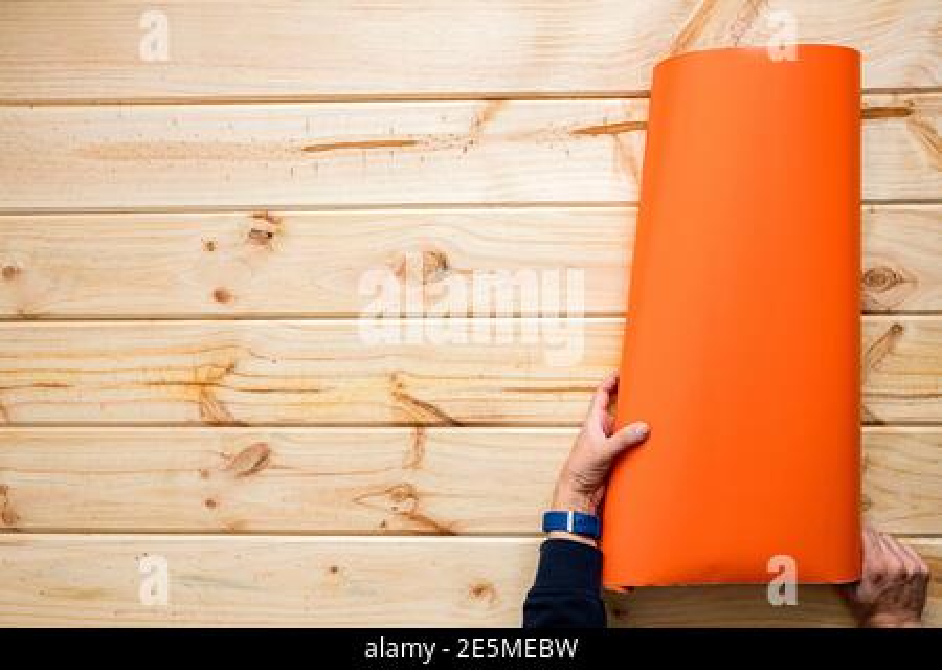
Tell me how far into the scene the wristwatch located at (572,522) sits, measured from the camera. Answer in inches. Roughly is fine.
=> 68 inches
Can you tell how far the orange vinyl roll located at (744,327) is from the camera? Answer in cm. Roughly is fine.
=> 164 centimeters
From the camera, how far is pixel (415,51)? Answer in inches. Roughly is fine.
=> 72 inches
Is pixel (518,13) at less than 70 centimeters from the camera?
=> no
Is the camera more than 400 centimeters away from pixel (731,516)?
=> no
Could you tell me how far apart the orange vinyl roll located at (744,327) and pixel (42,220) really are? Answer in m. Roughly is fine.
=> 0.85 meters
